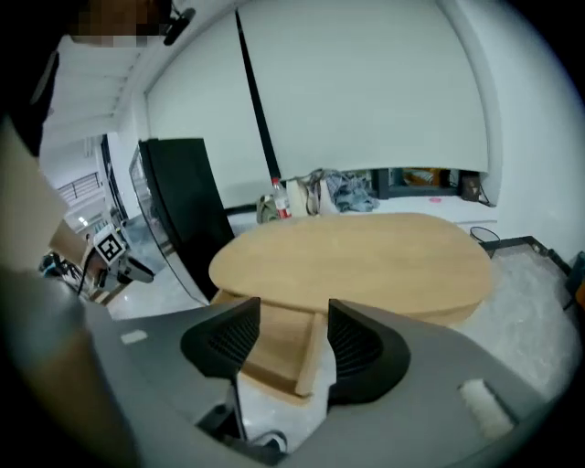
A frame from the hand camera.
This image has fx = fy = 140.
viewer distance to the spot at pixel (183, 187) = 57 centimetres
viewer distance to the spot at pixel (324, 124) = 77 centimetres
viewer distance to the spot at pixel (406, 220) = 47 centimetres
viewer distance to the spot at pixel (185, 275) = 66 centimetres
viewer distance to the spot at pixel (194, 183) = 63 centimetres
